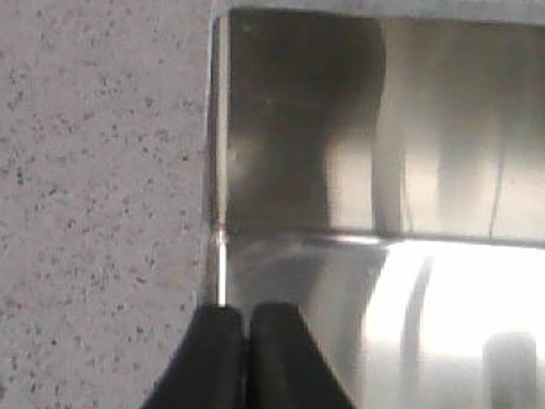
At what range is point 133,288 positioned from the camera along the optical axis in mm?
322

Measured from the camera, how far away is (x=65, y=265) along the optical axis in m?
0.324

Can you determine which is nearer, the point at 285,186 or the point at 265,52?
the point at 265,52

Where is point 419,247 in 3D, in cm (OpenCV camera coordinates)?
(9.1, 2.6, 57.5)

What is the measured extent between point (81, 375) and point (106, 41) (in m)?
0.162

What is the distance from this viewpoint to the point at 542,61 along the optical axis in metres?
0.465

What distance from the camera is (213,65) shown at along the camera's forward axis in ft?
1.310

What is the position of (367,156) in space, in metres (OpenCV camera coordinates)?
(0.055, -0.028, 0.521)

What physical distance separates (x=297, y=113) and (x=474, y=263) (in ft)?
0.546

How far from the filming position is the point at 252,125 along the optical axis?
48.9cm

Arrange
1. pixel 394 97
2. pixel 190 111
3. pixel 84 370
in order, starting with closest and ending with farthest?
pixel 84 370, pixel 190 111, pixel 394 97

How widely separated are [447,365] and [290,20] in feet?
0.739

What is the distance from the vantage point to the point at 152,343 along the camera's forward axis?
12.20 inches

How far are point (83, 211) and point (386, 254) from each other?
0.274 metres

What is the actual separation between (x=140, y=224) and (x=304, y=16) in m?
0.157

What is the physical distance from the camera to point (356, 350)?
53.2 centimetres

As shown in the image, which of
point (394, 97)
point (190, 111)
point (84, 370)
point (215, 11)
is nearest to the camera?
point (84, 370)

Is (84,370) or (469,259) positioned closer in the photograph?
(84,370)

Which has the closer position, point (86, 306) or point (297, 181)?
point (86, 306)

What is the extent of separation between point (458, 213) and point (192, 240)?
27.0cm

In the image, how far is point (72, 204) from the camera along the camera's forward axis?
0.340m

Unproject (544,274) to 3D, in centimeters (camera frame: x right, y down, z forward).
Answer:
(16.8, 4.2, 57.9)

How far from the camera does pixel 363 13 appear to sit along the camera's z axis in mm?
441
